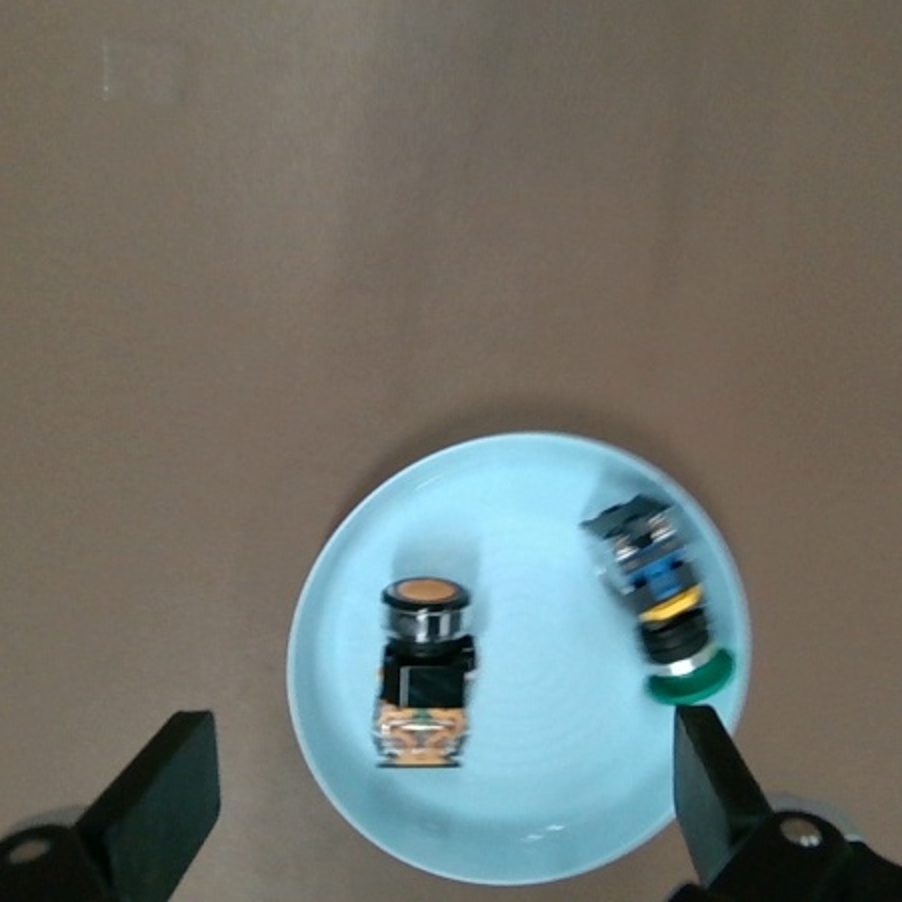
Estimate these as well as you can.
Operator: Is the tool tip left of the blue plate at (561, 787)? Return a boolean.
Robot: true
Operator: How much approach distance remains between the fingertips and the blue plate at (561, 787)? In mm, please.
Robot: 160 millimeters or so.
